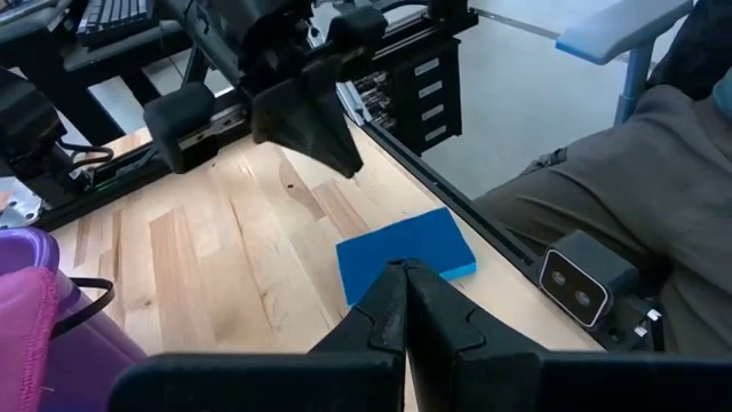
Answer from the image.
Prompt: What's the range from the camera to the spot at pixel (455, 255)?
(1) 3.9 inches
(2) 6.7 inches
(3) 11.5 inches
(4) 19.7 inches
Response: 3

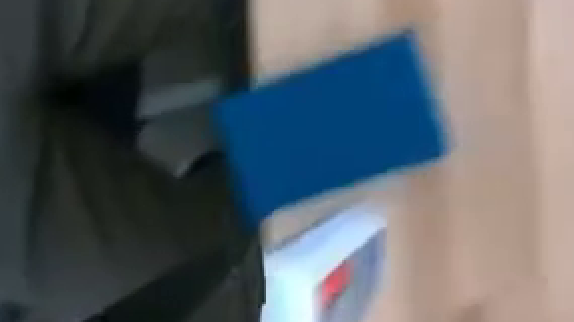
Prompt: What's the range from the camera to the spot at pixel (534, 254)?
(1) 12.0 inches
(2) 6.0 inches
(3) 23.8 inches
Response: 1

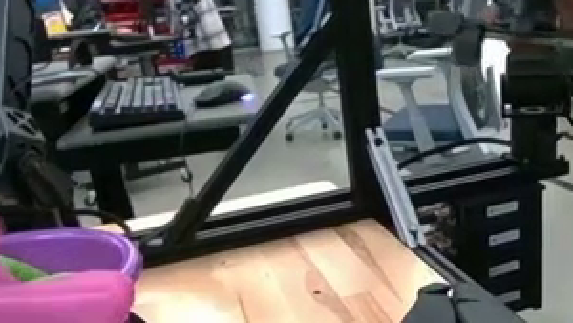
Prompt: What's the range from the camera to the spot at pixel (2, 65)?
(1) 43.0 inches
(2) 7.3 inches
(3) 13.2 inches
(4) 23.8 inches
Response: 4

